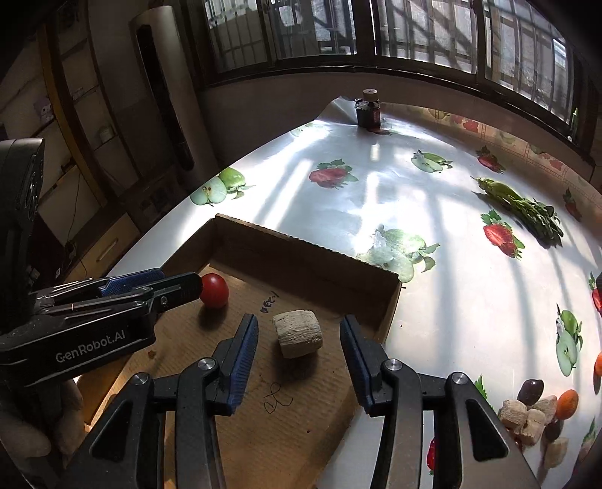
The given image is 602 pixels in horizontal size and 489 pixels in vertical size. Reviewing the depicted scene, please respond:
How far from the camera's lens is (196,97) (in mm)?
1412

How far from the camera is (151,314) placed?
94 millimetres

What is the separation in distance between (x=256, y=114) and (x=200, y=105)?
61.7cm

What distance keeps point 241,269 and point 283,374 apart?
11.6 centimetres

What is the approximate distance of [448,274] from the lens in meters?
0.198

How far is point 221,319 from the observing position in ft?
0.652

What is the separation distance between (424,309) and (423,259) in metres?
0.058

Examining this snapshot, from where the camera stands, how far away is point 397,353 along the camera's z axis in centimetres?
16.2

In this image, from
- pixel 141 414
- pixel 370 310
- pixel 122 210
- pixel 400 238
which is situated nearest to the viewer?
pixel 141 414

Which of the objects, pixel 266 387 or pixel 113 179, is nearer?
pixel 266 387

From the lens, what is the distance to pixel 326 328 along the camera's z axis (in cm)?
18.3

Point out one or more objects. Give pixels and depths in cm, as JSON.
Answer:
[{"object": "fruit-print cloth", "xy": [433, 301], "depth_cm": 18.4}, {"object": "shallow cardboard box", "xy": [301, 255], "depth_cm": 20.8}]

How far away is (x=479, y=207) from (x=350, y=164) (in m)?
0.218

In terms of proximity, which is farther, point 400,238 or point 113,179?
point 113,179

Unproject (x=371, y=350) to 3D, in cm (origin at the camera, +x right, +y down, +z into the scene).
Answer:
(2.9, 3.6, 8.3)

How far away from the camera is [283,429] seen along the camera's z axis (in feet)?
0.439

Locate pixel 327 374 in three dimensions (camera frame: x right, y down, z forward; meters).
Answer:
(0.023, 0.086, 0.158)

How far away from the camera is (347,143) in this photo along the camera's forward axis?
0.410m
